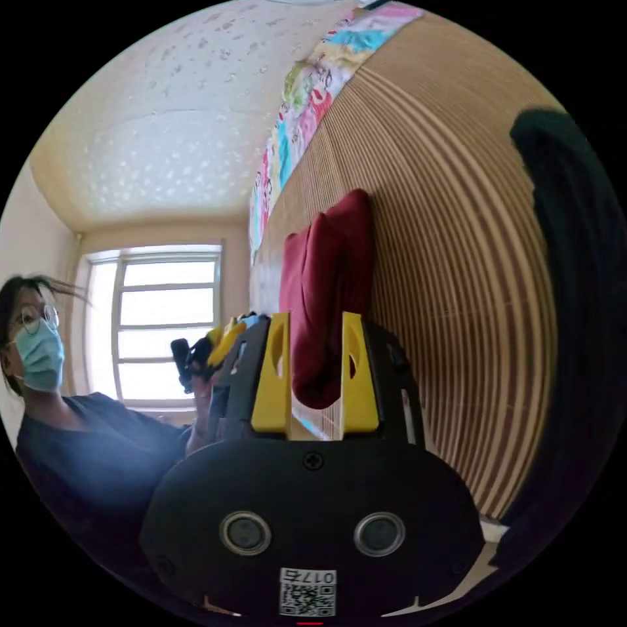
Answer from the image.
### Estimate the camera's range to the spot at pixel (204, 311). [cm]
159.9

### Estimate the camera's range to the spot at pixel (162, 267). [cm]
147.9

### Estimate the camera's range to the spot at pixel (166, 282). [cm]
148.7

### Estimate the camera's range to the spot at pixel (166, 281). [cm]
149.0

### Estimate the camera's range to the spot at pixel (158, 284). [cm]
144.5

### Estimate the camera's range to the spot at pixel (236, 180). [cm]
109.7

